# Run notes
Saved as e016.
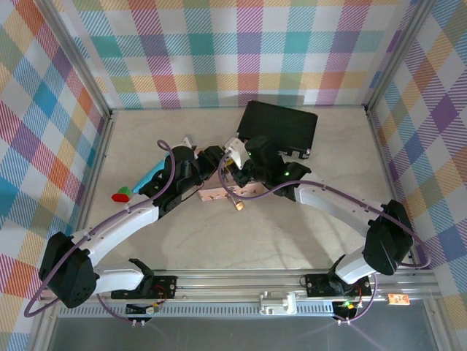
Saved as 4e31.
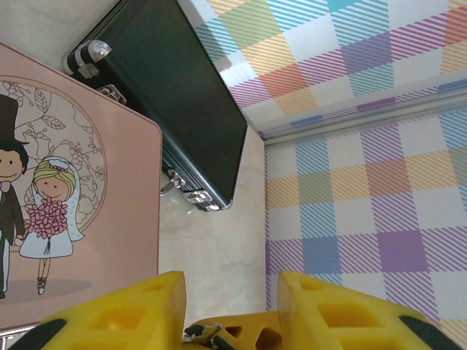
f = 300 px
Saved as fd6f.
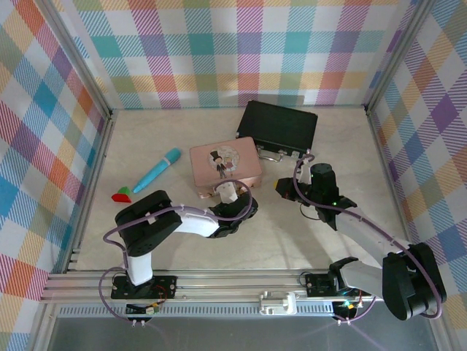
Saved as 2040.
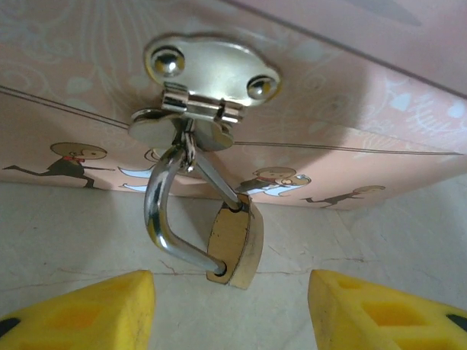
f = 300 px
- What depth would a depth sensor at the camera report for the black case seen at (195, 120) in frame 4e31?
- Close to 42.4 centimetres.
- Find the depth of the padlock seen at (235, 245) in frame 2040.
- Close to 9.8 centimetres.
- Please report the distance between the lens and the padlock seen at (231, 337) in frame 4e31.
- Around 11.0 centimetres.
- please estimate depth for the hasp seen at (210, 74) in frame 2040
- Depth: 5.0 centimetres.
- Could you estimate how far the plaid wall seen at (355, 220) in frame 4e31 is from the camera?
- It's 72.5 centimetres away.
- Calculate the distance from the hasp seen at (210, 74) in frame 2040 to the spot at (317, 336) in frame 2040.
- Best guess: 8.0 centimetres.
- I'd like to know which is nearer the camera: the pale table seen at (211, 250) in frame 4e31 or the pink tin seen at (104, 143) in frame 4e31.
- The pink tin is in front.
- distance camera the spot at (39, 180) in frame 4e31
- Its depth is about 19.7 centimetres.
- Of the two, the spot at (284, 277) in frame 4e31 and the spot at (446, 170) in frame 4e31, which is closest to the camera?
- It looks like the spot at (284, 277) in frame 4e31 is nearer.
